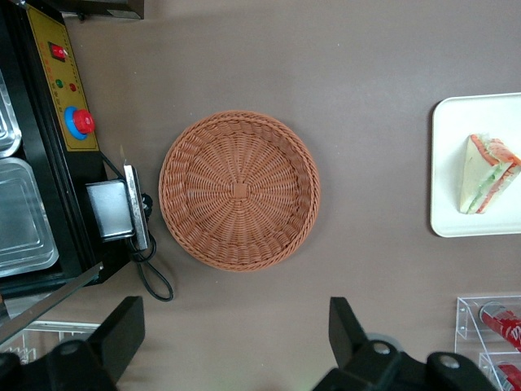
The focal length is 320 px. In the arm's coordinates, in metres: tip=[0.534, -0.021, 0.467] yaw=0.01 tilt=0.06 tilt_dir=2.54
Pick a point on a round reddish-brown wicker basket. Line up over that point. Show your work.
Round reddish-brown wicker basket: pixel (239, 185)
Where the gripper would land: (266, 196)
Error right in the image: about -0.051 m
Error up in the image: about 0.022 m
Image right, in the arm's axes = (cos(yaw), sin(yaw)) = (cos(0.01), sin(0.01)) = (1.000, 0.010)
Image up, in the arm's axes = (-sin(yaw), cos(yaw)) = (-0.010, 1.000)
Move = error right * image right + error up * image up = -0.051 * (1.000, 0.010) + 0.022 * (-0.010, 1.000) = (-0.051, 0.021) m
Target = tip + move = (0.534, -0.021) + (-0.051, 0.021) = (0.483, 0.000) m
Distance to move = sqrt((-0.051)^2 + 0.021^2) = 0.055 m
Lined up already (within 0.02 m)? 0.055 >= 0.02, so no
